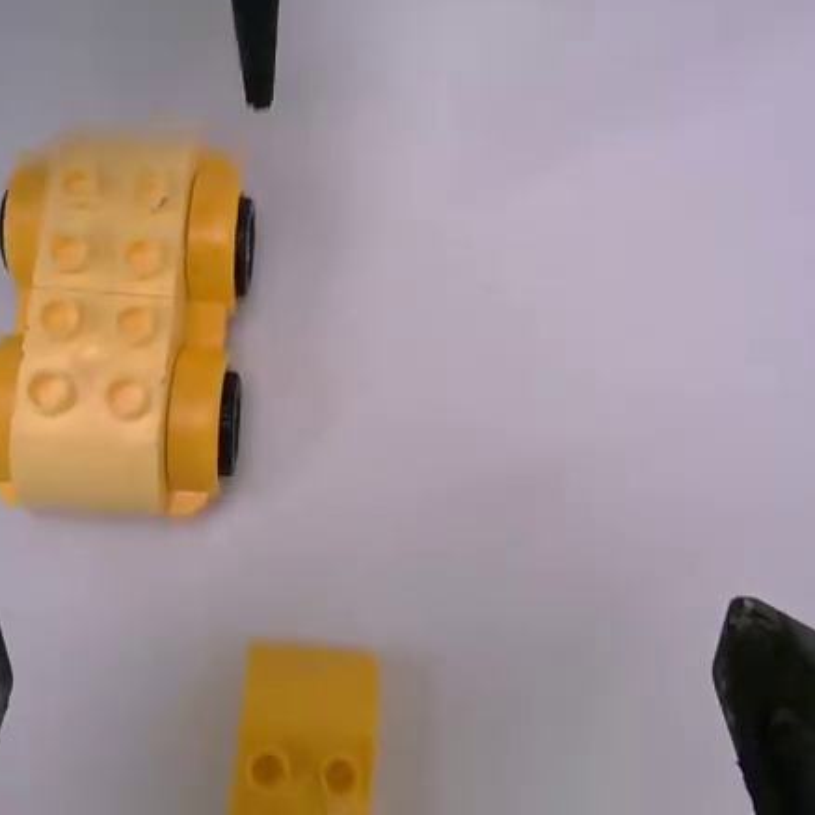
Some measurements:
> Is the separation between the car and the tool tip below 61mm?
No.
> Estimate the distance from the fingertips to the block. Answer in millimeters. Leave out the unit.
81
